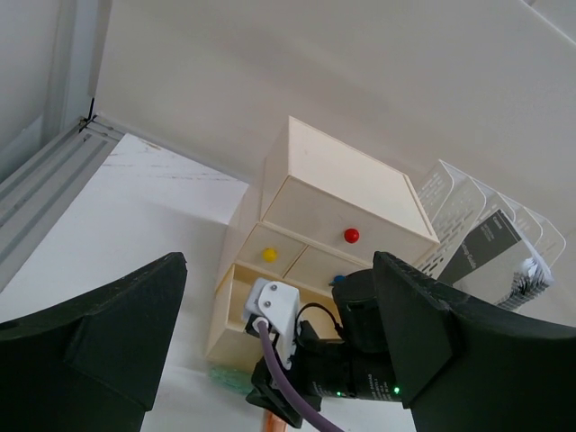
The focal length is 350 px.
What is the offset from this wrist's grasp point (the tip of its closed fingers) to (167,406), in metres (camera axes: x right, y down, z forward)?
(-0.131, 0.190, 0.239)

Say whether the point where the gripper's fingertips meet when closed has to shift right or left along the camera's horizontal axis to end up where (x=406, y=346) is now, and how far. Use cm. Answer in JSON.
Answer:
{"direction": "right", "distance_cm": 4.1}

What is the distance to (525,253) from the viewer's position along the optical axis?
1.920 feet

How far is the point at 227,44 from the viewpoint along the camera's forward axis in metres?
0.635

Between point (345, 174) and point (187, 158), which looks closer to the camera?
point (345, 174)

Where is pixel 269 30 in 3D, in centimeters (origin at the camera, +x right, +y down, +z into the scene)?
(-3.7, -33.9, 62.1)

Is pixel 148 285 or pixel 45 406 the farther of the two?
pixel 148 285

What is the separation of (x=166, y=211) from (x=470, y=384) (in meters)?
0.591

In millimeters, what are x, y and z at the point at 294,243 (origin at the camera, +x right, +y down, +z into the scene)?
(6, 29, 461)

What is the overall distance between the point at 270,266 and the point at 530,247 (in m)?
0.450

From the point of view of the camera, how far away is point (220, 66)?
0.659 metres

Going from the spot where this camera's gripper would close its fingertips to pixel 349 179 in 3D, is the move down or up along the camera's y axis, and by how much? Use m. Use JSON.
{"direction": "up", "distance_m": 0.071}

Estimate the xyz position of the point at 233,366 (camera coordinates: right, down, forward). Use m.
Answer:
(-0.074, 0.190, 0.458)

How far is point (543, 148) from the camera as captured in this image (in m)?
0.767

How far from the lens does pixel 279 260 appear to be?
18.92 inches

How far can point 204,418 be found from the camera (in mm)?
399

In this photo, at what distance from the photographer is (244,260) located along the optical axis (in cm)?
48.1

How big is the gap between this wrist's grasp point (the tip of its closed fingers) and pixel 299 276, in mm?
358

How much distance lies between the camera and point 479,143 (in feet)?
2.494

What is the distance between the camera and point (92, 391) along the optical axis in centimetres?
8.0

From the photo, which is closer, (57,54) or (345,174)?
(345,174)

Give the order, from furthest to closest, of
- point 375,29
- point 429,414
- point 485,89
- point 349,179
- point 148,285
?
point 485,89, point 375,29, point 349,179, point 148,285, point 429,414

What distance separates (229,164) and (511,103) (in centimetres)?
59.9

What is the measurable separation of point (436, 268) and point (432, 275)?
1.7cm

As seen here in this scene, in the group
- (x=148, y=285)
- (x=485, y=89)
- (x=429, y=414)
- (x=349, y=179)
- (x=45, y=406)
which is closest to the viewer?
(x=45, y=406)

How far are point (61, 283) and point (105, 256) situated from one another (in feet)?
0.221

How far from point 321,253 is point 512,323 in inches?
15.83
